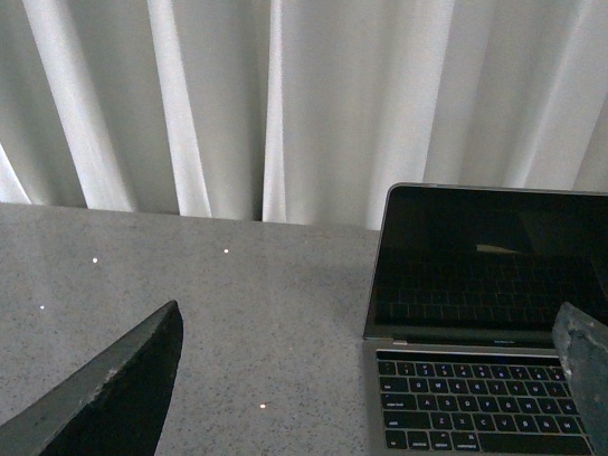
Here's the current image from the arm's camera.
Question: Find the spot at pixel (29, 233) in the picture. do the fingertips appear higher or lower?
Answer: Lower.

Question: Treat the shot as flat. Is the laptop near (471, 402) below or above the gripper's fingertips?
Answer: Below.

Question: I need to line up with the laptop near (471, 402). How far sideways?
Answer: 5.1 inches to the right.

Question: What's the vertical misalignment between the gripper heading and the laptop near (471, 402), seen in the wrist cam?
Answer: 11.0 inches down.

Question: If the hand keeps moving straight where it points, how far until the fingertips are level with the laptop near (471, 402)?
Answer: 7.8 inches.

